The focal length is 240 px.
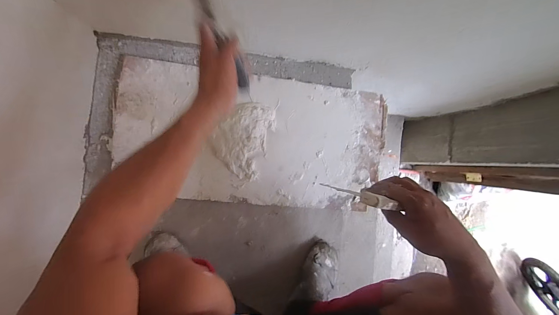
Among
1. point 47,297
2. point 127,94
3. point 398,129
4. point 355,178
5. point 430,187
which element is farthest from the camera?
point 430,187

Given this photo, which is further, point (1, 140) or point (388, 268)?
point (388, 268)

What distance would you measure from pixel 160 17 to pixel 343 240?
3.218 ft

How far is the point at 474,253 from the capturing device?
1.063 ft

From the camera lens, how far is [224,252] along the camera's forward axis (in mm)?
683

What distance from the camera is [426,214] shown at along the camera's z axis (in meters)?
0.338

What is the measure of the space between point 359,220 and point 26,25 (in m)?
1.086

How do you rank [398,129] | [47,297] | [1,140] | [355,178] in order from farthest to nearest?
[398,129] > [355,178] > [1,140] > [47,297]

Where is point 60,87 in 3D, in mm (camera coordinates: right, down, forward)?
(-458, -146, 509)

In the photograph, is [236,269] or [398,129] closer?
[236,269]

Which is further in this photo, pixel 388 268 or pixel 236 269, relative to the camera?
pixel 388 268

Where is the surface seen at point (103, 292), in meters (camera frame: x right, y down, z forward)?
(-0.172, 0.132, 0.238)

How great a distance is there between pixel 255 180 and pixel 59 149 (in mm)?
436

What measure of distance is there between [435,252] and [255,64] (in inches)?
24.00

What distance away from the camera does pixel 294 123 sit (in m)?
0.703

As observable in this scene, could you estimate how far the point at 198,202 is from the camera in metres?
0.665

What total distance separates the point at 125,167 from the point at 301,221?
0.526 meters

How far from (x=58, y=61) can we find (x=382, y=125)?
0.811 meters

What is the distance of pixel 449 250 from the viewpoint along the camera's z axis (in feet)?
1.072

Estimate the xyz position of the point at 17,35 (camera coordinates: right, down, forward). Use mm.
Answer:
(-460, -213, 426)

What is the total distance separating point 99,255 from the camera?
267mm

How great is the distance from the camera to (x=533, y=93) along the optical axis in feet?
2.662

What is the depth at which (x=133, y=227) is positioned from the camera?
29.6cm
